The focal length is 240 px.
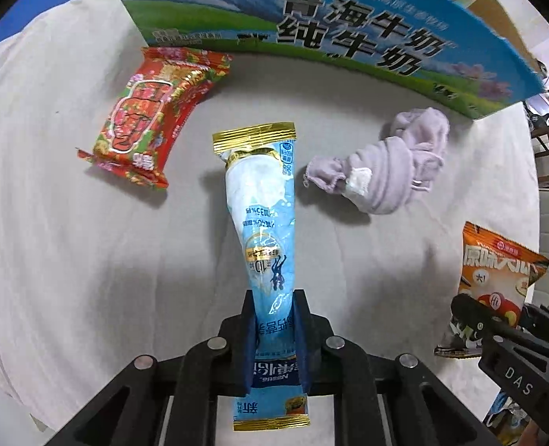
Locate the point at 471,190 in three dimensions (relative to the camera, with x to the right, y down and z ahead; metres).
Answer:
(0.209, -0.037, 0.190)

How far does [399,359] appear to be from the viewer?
66 millimetres

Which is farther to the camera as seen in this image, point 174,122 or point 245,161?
point 174,122

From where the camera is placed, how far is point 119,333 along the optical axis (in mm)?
157

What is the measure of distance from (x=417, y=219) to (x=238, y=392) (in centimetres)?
19.0

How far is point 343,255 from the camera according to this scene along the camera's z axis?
0.175m

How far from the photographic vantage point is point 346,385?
5.5 centimetres

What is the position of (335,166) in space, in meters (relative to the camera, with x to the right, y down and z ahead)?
(0.040, -0.037, 0.151)

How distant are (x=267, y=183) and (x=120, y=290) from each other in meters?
0.148

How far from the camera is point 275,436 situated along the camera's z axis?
161 millimetres

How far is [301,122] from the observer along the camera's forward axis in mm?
177

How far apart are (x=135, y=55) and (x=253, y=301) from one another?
0.249m

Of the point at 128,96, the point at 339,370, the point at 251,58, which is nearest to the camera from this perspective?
the point at 339,370

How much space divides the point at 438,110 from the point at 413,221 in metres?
0.130

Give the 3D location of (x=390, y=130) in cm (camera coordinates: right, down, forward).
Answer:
(9.9, -8.1, 18.0)

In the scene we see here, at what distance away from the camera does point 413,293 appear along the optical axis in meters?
0.179

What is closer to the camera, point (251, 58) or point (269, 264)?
point (269, 264)

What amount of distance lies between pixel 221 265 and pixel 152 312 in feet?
0.228

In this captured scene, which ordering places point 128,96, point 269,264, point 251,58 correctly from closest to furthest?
1. point 269,264
2. point 128,96
3. point 251,58

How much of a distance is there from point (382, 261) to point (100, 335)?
0.252m

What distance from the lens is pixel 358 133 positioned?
0.180m

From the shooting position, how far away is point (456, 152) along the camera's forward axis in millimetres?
190
